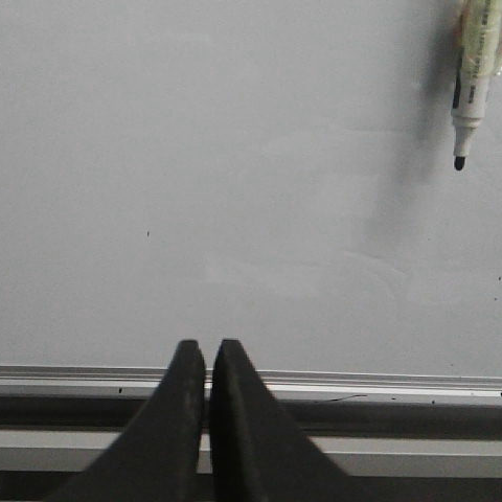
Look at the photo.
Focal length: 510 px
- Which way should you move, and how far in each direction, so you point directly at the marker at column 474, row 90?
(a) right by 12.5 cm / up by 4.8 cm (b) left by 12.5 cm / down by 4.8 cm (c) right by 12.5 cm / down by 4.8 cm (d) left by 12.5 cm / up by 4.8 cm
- a
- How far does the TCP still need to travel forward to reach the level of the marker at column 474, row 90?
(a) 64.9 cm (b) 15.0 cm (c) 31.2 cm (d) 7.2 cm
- b
